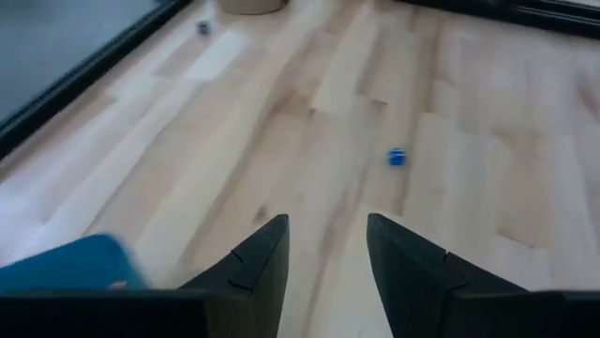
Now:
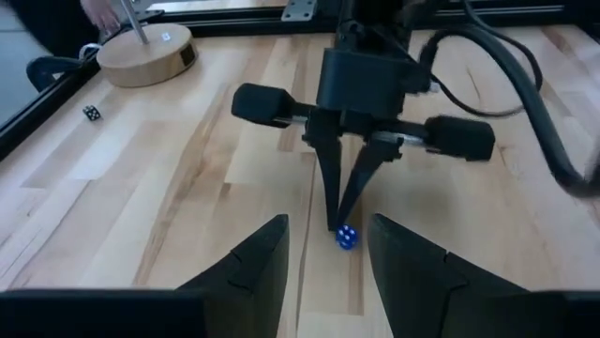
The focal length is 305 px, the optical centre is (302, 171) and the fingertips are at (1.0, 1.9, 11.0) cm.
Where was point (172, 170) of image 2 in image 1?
[268, 89]
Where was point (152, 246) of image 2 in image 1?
[248, 150]
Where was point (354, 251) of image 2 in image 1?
[402, 168]
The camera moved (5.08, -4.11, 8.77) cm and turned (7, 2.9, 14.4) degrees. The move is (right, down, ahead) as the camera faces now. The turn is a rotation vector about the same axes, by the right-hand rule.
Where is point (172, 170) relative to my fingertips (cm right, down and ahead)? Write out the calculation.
Match in image 1: (268, 89)
Lens distortion: small
Corrected for the turn = (268, 89) rotated by (-7, -2.9, -14.4) degrees = (239, 140)
Disparity in x = 239 − 172 = 67 px
Pixels from centre = 239 − 302 = -63 px
Depth = (focal length × move right − pixels from centre × move ahead) ÷ disparity = (305 × 5.08 − (-63) × 8.77) ÷ 67 = (1549.4 − (-552.51)) ÷ 67 = 2101.91 ÷ 67 = 31.4 cm
Right of the camera ≈ -13.5 cm
Down from the camera ≈ -0.1 cm
Offset = (right, down, depth) − fingertips = (-13.5, -0.1, 31.4) − (1.0, 1.9, 11.0) = (-14.5, -2.0, 20.4) cm
Between the fingers? no
